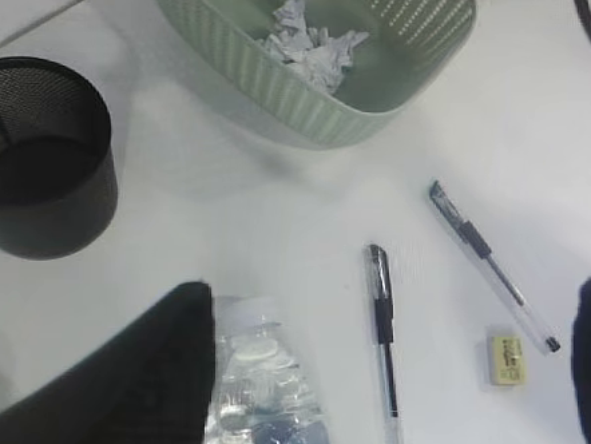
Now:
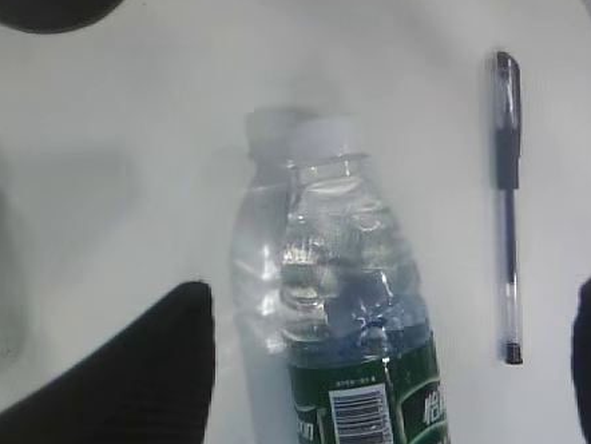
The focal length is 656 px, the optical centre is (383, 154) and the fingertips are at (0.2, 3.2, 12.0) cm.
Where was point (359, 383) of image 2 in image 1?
out of view
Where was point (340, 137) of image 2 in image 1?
[259, 312]
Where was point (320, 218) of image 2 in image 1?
[246, 377]
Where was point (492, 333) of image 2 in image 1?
out of view
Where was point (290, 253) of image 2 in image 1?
[225, 403]
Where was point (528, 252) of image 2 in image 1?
[405, 391]
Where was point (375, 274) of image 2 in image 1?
[290, 417]
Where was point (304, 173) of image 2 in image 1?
[233, 342]
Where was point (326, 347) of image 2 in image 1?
out of view
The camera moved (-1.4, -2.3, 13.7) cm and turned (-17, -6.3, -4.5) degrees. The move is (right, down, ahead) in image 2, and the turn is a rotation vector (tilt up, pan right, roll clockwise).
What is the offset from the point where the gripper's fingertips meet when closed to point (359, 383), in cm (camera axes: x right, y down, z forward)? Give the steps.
Same point in image 1: out of view, so can't triangulate
Depth: about 24.2 cm
Right of the camera = (x - centre x) * depth / focal length = (359 - 383) * 24.2 / 656 = -0.9 cm
Down from the camera = (y - centre y) * depth / focal length = (383 - 154) * 24.2 / 656 = 8.4 cm
Offset = (right, down, depth) - fingertips = (-0.9, 8.4, 24.2) - (0.2, 3.2, 12.0) = (-1.1, 5.2, 12.2) cm
Would closing now pinch that exact spot? no
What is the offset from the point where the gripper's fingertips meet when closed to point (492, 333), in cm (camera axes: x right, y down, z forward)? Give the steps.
Same point in image 1: out of view, so can't triangulate
Depth: about 31.6 cm
Right of the camera = (x - centre x) * depth / focal length = (492 - 383) * 31.6 / 656 = 5.3 cm
Down from the camera = (y - centre y) * depth / focal length = (333 - 154) * 31.6 / 656 = 8.6 cm
Offset = (right, down, depth) - fingertips = (5.3, 8.6, 31.6) - (0.2, 3.2, 12.0) = (5.1, 5.4, 19.6) cm
Would closing now pinch that exact spot? no
